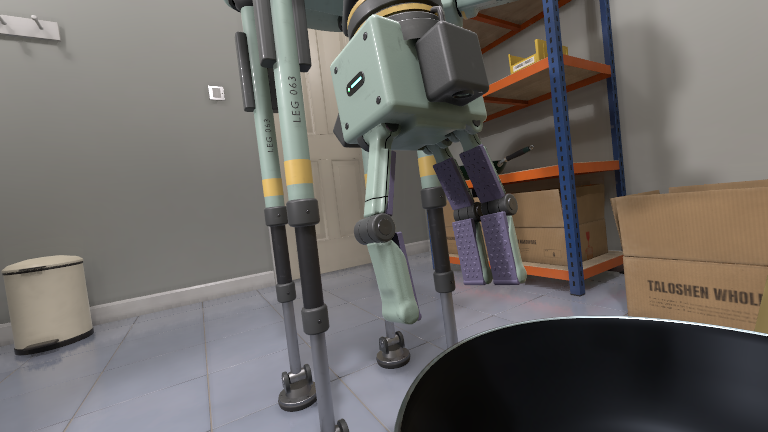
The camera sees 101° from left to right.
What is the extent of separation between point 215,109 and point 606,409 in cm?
223.8

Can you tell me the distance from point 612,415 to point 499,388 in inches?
3.83

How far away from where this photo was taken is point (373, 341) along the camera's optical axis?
41.63 inches

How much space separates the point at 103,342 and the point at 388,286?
1.769m

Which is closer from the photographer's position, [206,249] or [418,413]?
[418,413]

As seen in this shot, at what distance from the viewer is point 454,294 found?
1.462 m

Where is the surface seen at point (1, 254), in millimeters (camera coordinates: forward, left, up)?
(1489, 1787, -180)

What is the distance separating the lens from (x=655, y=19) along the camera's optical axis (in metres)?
1.301

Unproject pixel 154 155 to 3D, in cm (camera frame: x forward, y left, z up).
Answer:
(179.6, 129.3, 34.1)

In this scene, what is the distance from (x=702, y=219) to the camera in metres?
0.824

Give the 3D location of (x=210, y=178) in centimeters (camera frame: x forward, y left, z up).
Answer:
(193.3, 105.3, 22.8)

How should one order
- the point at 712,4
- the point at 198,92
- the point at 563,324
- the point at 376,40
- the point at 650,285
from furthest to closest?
the point at 198,92 → the point at 712,4 → the point at 650,285 → the point at 563,324 → the point at 376,40

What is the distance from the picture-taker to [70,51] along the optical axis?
163.0cm

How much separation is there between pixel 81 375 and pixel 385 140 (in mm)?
1451

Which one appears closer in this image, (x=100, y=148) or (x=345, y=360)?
(x=345, y=360)

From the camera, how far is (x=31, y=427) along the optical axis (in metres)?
0.789

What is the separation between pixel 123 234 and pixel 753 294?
2.486m

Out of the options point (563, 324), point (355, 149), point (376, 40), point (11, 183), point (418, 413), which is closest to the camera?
point (376, 40)

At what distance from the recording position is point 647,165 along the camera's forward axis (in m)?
1.381

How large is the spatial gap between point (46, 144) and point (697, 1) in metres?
2.903

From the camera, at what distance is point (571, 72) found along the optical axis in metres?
1.433

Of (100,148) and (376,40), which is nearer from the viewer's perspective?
(376,40)

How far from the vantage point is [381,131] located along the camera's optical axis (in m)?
0.177
